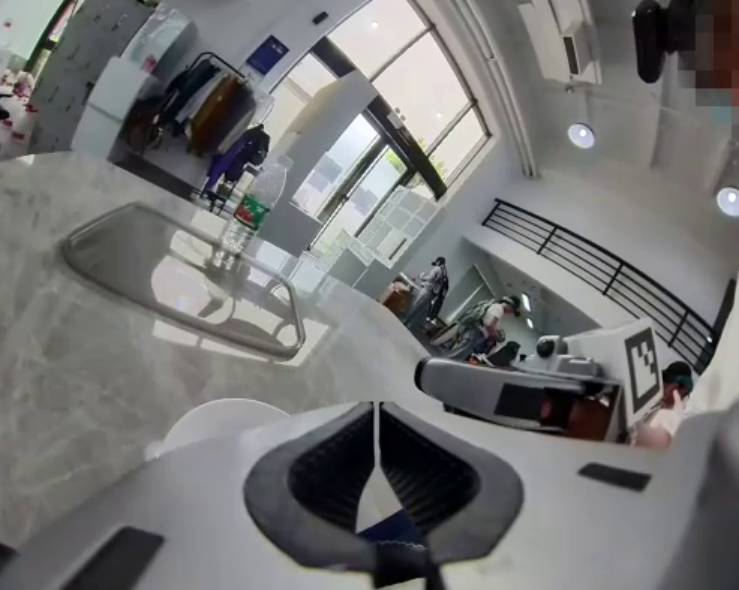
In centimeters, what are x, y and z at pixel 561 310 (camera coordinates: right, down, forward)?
(411.6, 37.3, 396.6)

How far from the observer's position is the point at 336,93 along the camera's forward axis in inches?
53.35

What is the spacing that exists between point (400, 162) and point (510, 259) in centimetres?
294.5

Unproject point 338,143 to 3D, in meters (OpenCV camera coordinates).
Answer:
(-0.494, -2.346, 3.047)

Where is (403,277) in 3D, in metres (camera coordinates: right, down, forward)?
(0.652, -0.326, 4.212)

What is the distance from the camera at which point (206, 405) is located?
6.48 inches

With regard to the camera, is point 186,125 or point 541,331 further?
point 541,331

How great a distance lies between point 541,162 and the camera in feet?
13.749

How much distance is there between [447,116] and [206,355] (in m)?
5.097

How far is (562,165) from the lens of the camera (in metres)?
3.875

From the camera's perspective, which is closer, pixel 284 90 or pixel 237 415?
pixel 237 415

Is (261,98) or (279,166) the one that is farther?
(261,98)

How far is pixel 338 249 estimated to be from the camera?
11.058 feet

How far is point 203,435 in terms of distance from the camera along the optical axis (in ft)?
0.480

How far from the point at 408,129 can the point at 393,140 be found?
0.364 metres

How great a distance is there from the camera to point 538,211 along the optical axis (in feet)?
13.373

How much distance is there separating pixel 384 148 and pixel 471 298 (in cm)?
473.1

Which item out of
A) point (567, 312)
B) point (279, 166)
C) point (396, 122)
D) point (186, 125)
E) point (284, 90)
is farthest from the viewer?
point (567, 312)

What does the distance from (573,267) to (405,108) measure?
427.3 centimetres

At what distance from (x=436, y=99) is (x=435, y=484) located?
4.971 meters

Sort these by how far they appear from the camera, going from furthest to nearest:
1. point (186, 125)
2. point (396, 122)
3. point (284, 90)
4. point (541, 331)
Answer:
point (541, 331) → point (396, 122) → point (284, 90) → point (186, 125)

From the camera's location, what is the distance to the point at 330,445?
0.075 metres

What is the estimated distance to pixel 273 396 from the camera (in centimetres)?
24.1
